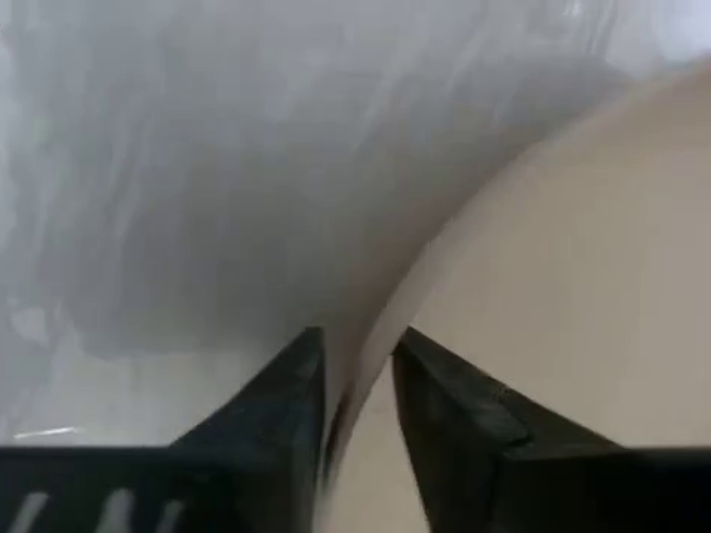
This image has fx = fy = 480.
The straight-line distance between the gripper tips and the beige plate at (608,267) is 8 centimetres.
